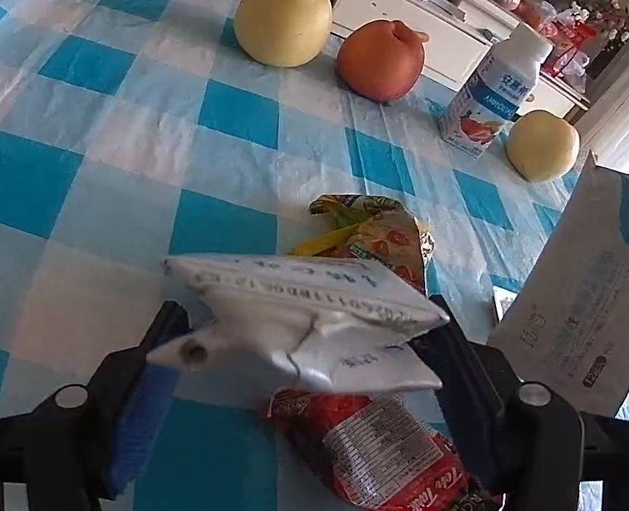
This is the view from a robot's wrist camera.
the flattened carton at x=310, y=323 camera distance: 96 millimeters
less depth (pixel x=1, y=120 vs pixel x=346, y=325): pixel x=346, y=325
range to pixel x=504, y=110: 376 millimeters
distance to pixel x=468, y=7 minus distance to pixel x=375, y=336: 1230 millimeters
range to pixel x=34, y=255: 170 millimeters
pixel x=628, y=188 depth from viewpoint: 200 millimeters
measured distance pixel x=34, y=255 to the flattened carton at x=310, y=323: 143 millimeters
